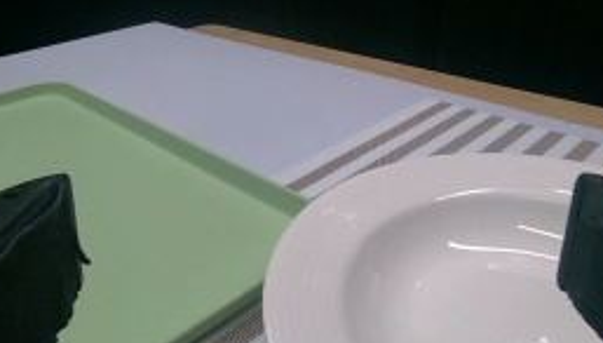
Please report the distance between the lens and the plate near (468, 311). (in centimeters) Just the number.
22.1

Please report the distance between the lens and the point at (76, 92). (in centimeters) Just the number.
46.8

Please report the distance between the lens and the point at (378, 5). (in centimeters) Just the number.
170.8

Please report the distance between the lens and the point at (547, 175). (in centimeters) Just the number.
26.4

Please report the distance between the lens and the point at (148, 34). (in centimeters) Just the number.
70.0

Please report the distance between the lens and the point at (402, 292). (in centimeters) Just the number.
22.6

